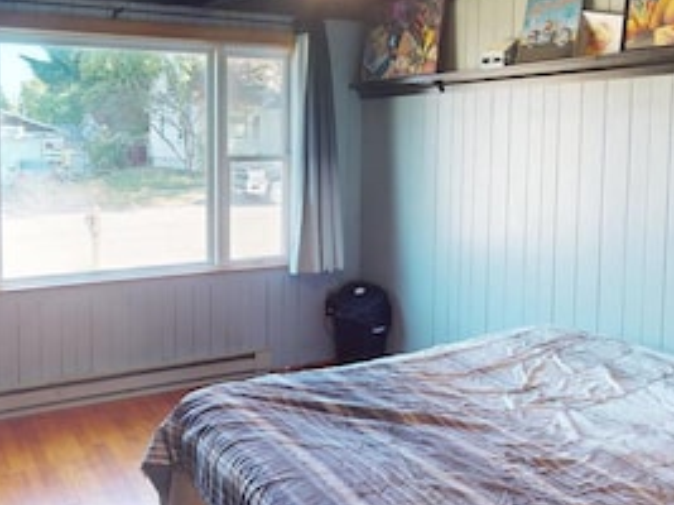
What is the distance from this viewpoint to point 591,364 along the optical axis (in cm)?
282

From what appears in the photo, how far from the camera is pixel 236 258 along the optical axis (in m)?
4.18

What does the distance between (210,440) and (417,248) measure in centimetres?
227

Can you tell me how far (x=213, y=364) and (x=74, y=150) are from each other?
147cm

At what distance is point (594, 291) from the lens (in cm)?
326

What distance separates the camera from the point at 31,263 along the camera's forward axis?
3529 mm

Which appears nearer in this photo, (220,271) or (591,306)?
(591,306)

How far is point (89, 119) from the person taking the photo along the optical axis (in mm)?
3574

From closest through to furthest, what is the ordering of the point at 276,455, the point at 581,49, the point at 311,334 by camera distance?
the point at 276,455
the point at 581,49
the point at 311,334

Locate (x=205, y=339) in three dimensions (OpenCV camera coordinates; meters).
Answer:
(-0.78, 0.50, 4.09)

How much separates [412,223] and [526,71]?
1159 millimetres

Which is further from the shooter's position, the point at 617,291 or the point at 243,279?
the point at 243,279

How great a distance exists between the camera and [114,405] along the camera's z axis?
3757mm

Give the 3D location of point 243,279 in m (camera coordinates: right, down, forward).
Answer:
(-0.57, 0.15, 4.17)

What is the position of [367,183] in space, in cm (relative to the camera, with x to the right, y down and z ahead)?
(16, -45, 449)

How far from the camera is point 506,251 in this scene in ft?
11.8

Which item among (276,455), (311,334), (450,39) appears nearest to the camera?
(276,455)

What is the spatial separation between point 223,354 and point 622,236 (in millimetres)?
2200

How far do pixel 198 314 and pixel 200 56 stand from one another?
148 cm

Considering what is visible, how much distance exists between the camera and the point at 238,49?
399 cm

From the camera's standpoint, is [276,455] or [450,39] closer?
[276,455]

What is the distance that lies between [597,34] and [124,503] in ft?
8.92

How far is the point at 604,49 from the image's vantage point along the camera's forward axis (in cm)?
304
